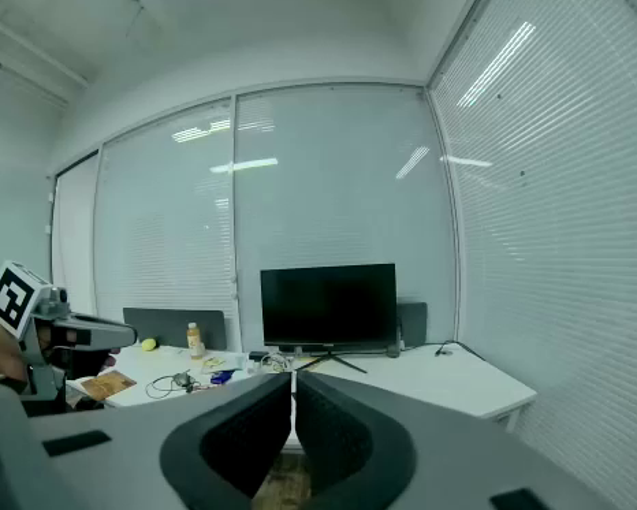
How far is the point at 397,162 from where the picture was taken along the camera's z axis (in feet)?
3.69

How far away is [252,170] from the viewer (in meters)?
1.12

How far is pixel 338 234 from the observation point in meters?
1.09

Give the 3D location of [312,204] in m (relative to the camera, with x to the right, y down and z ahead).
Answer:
(-0.031, -0.272, 1.105)

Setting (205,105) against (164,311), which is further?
(205,105)

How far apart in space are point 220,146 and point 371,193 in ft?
3.07

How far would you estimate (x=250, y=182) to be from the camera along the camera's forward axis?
111.4cm

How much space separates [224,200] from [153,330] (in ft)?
3.06

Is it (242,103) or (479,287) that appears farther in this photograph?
(242,103)

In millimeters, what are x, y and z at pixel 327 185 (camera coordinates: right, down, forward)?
(51, -380, 1112)

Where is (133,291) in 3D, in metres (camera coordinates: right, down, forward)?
(-1.241, 0.224, 1.065)

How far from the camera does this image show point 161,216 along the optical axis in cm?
110.3

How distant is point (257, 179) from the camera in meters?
1.11

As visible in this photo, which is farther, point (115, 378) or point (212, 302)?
point (212, 302)

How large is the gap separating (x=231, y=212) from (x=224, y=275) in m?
0.36

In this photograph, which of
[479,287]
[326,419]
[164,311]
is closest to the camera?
[326,419]

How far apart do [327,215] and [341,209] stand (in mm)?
79

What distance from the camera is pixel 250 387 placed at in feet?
0.26

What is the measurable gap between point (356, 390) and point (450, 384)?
86.8cm

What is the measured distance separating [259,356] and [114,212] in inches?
58.71

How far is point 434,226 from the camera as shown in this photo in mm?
1101

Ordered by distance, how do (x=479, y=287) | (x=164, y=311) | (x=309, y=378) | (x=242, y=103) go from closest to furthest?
(x=309, y=378)
(x=479, y=287)
(x=164, y=311)
(x=242, y=103)

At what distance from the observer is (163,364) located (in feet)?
2.60
